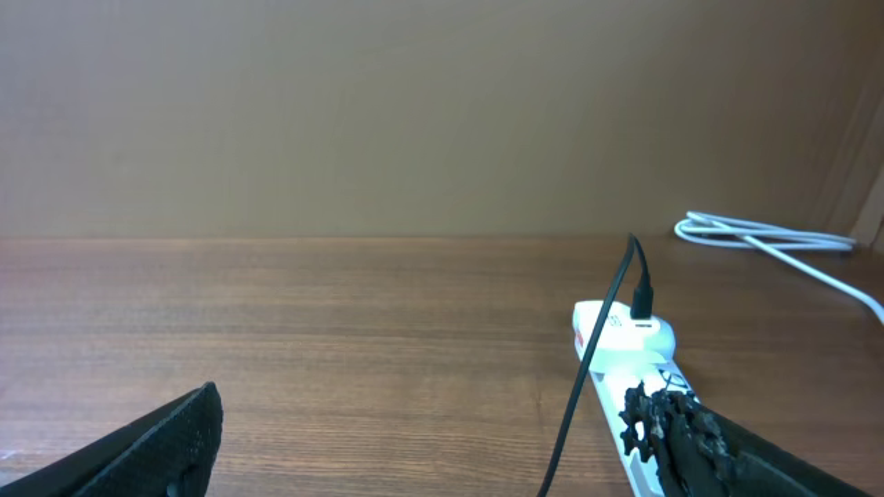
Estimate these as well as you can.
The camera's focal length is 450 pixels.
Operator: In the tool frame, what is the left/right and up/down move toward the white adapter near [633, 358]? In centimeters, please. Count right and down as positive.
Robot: 14.4, 14.1
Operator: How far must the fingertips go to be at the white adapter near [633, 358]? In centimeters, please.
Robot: 28.1
